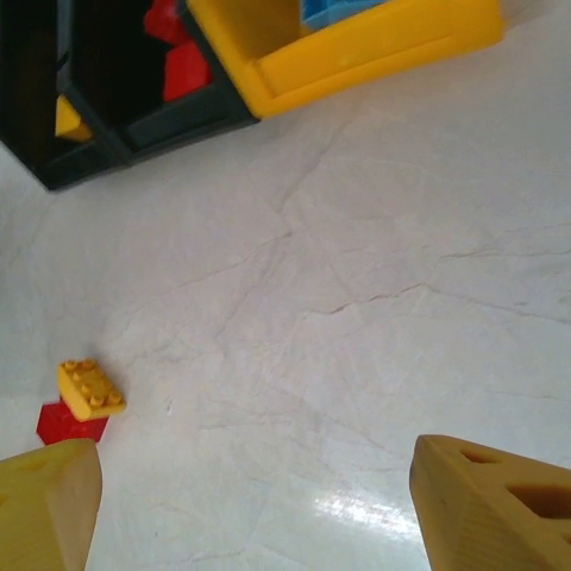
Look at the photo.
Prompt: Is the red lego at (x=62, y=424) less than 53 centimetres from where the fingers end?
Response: yes

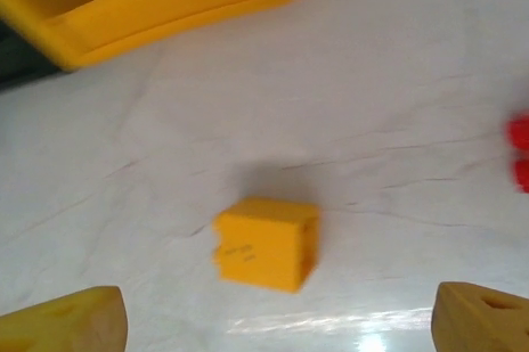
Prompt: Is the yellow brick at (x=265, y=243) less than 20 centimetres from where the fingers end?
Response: yes

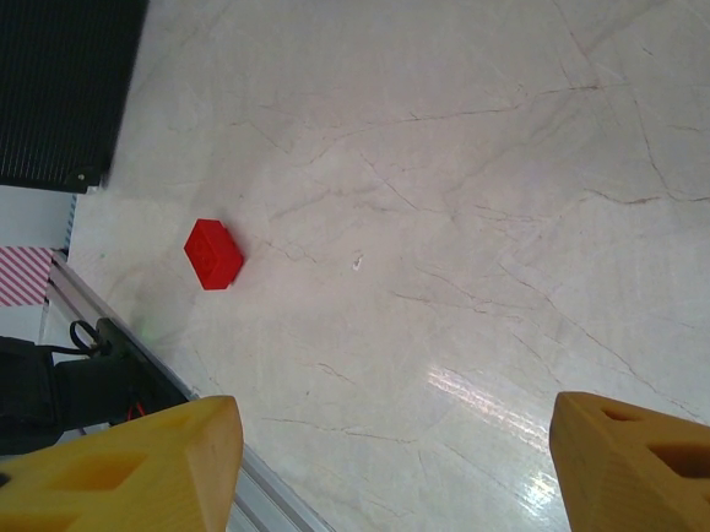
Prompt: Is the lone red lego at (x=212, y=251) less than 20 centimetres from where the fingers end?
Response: no

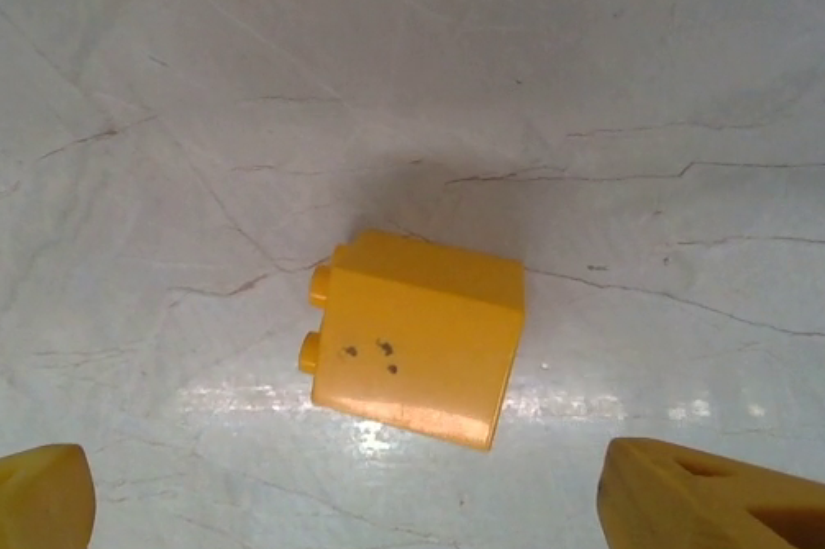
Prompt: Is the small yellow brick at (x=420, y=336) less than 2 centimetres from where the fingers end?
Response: no

